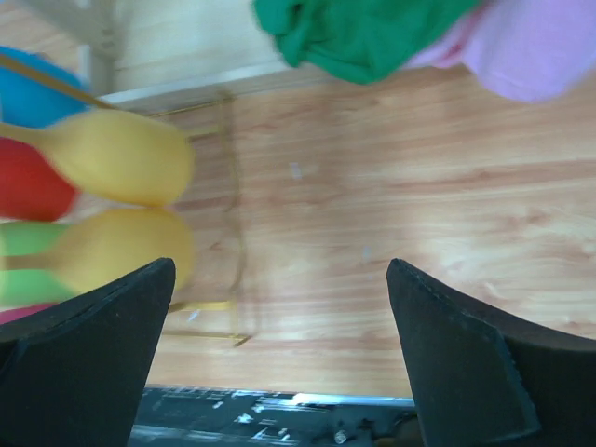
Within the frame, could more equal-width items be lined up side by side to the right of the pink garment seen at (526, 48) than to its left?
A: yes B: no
B
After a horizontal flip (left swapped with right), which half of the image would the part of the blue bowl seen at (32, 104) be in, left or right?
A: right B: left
A
